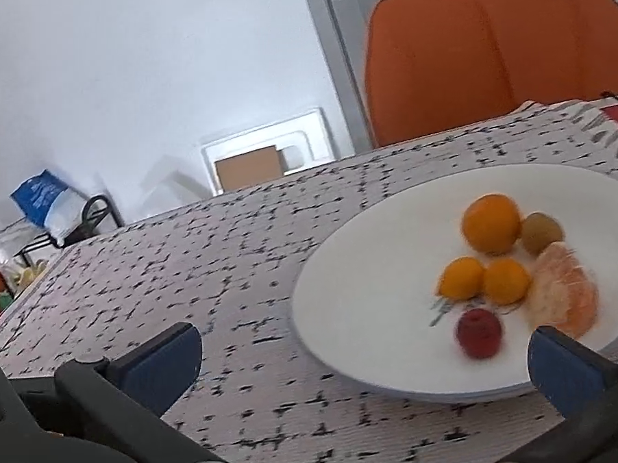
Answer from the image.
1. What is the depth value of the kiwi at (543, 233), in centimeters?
about 28.5 centimeters
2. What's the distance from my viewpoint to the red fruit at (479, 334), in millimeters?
about 234 millimeters
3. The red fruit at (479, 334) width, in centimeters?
about 2.3 centimeters
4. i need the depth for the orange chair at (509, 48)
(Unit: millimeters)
about 785 millimeters
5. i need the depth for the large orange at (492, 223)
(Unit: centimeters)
about 29.9 centimeters
